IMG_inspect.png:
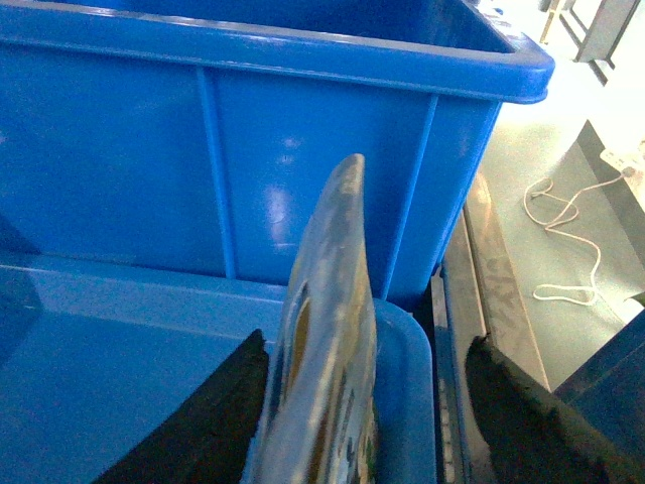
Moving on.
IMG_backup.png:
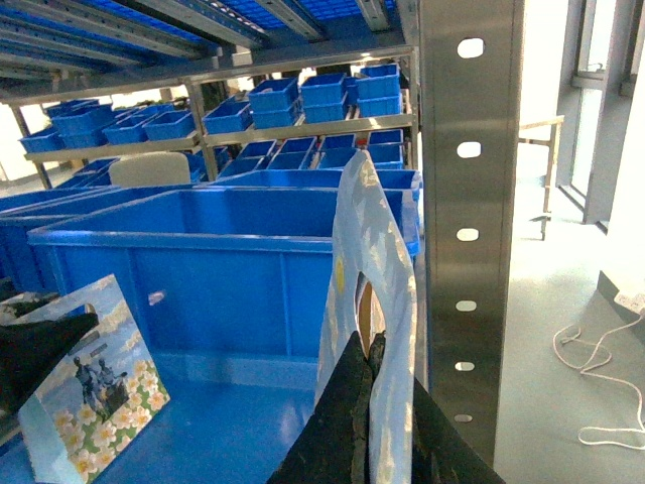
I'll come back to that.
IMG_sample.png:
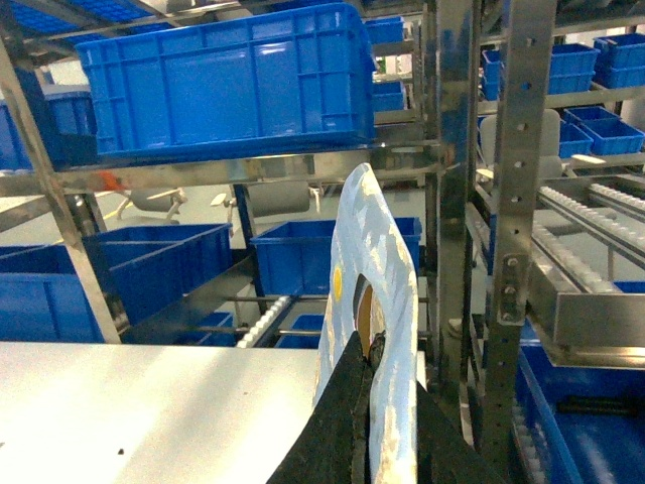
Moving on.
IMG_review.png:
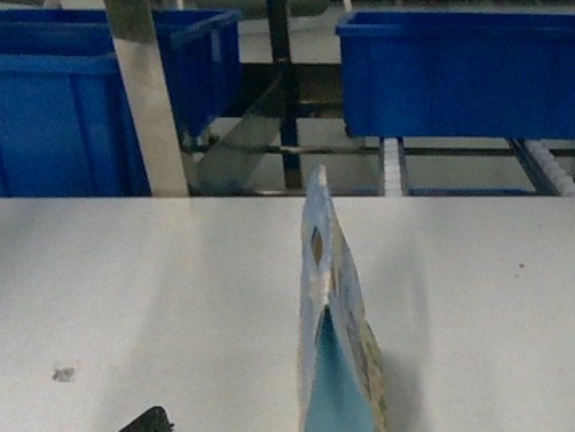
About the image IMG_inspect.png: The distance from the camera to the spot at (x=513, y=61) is 16 cm.
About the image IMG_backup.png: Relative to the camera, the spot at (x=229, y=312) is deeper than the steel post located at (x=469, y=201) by 23 cm.
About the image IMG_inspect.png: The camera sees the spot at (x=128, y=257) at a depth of 26 cm.
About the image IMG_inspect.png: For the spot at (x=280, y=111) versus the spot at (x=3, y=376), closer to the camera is the spot at (x=280, y=111).
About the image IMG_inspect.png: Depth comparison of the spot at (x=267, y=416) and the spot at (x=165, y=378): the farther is the spot at (x=165, y=378).
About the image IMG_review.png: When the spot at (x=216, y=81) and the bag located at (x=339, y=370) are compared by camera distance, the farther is the spot at (x=216, y=81).
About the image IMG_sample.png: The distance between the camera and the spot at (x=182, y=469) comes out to 53 cm.
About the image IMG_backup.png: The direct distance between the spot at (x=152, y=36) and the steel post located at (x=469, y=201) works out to 81 cm.
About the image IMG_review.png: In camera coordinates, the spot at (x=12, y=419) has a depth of 45 cm.
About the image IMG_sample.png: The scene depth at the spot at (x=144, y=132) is 60 cm.
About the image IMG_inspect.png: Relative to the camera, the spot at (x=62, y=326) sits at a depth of 26 cm.
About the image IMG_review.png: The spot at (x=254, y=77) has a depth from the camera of 131 cm.
